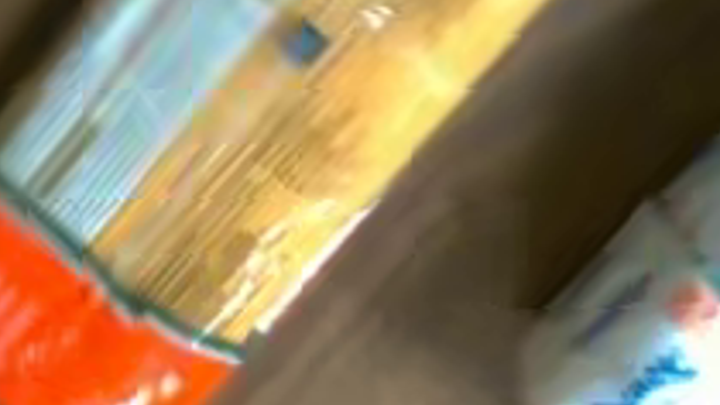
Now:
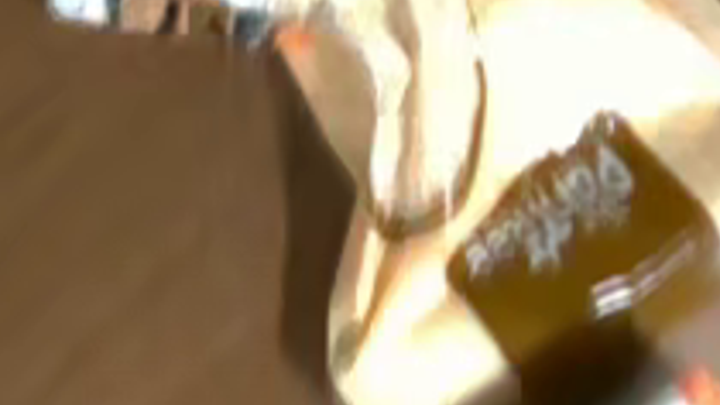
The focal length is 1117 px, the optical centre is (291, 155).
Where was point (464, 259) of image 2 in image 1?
out of view
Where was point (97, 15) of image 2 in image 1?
out of view
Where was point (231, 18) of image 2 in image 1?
out of view
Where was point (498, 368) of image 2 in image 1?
out of view
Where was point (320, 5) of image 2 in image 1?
out of view
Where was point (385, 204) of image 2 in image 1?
out of view
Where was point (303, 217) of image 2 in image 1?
out of view
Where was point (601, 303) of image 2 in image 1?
out of view
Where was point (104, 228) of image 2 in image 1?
out of view
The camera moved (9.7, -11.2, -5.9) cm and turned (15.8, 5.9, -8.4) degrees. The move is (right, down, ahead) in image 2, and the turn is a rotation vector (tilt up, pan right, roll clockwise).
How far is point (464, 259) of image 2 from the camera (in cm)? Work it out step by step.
Same point in image 1: out of view, so can't triangulate
Estimated depth ≈ 30.4 cm
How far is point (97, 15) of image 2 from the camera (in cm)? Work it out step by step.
Same point in image 1: out of view, so can't triangulate
Estimated depth ≈ 31.9 cm
